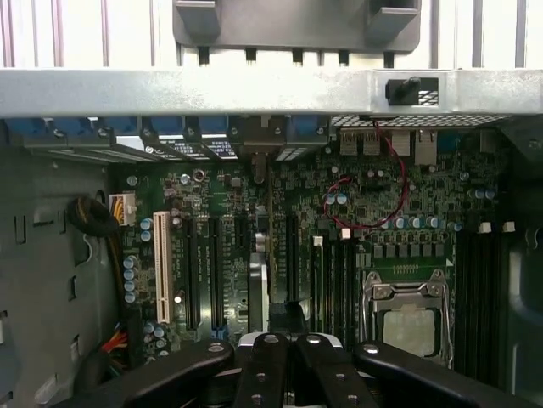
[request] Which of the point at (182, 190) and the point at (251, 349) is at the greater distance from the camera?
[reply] the point at (182, 190)
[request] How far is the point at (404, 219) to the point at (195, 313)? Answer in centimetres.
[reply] approximately 18.6cm
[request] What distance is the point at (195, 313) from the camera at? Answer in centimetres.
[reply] approximately 26.9cm
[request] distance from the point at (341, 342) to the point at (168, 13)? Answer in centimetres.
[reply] approximately 31.0cm
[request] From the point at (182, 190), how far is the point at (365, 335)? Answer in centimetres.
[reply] approximately 19.0cm
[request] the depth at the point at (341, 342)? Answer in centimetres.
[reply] approximately 27.7cm
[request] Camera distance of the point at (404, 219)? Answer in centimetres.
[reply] approximately 27.2cm
